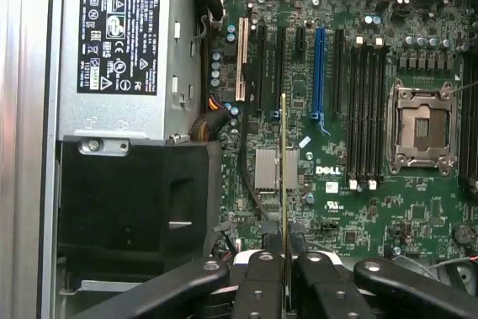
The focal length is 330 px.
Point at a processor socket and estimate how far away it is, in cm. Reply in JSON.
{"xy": [422, 117], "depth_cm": 35.6}
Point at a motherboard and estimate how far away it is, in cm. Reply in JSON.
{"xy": [385, 146], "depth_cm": 35.8}
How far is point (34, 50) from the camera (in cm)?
36.0
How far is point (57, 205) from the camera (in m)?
0.210
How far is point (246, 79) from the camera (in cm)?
33.1
